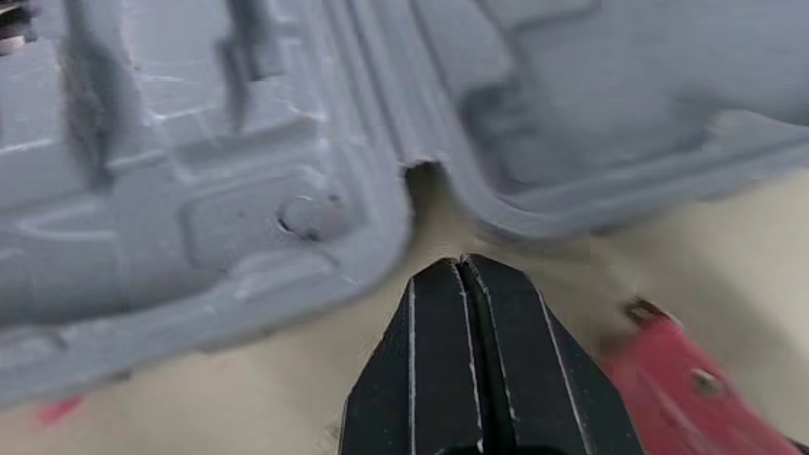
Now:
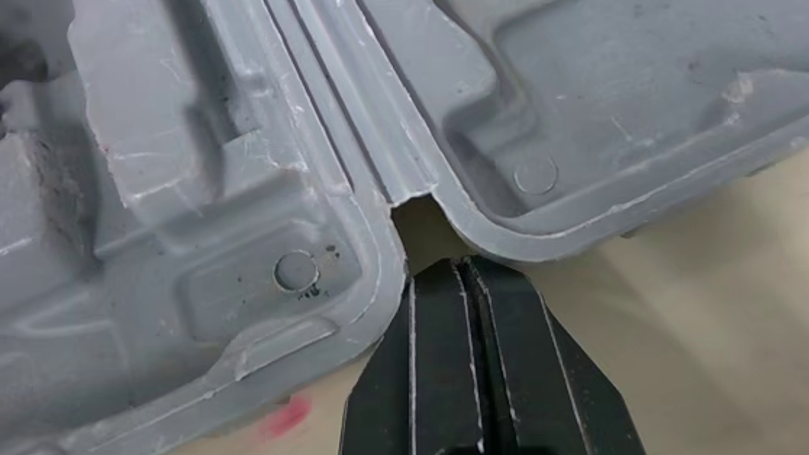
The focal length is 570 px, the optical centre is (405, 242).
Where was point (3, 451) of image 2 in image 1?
moved
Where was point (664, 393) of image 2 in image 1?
hidden
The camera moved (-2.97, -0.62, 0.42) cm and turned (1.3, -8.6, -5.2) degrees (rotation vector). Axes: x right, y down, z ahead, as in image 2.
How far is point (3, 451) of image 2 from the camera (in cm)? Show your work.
Match in image 1: it moved, so can't triangulate
Depth by eye ~ 8.0 cm
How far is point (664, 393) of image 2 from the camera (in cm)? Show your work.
Match in image 1: hidden, so can't triangulate
Depth by eye ~ 10.7 cm
